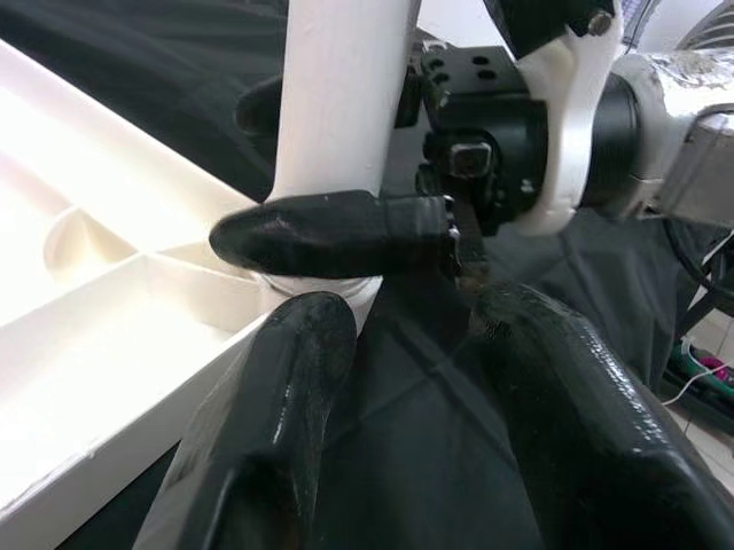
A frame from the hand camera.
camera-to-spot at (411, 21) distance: 127 millimetres
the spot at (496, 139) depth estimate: 136 millimetres
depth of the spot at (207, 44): 358 millimetres
